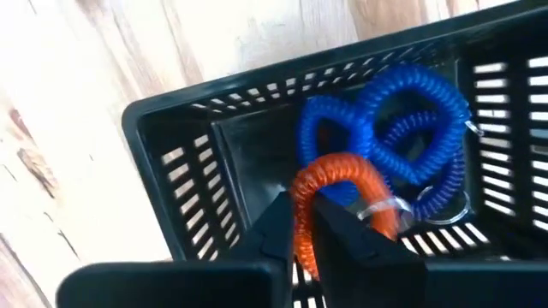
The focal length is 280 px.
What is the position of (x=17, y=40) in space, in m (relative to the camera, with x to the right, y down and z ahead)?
(-0.129, -0.055, 0.136)

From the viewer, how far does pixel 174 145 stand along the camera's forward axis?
106 millimetres

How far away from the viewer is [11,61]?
138 mm

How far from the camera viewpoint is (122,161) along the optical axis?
0.150 metres

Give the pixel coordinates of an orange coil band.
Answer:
[337, 171]

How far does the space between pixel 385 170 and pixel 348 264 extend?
0.073 m

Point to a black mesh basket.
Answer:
[171,162]

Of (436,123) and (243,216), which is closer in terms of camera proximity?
(436,123)

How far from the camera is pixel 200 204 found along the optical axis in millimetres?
119

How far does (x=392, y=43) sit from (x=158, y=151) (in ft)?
0.277

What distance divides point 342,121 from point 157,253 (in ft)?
0.429

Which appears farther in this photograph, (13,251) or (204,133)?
(13,251)

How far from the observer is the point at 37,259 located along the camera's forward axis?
16.4cm

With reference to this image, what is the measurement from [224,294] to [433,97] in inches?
4.63

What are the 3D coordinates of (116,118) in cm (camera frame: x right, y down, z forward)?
(-8.5, -1.8, 14.5)

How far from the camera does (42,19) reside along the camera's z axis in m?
0.133

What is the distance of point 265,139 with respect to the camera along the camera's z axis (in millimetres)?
145

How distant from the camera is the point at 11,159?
0.492 feet

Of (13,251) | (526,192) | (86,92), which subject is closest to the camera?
(526,192)
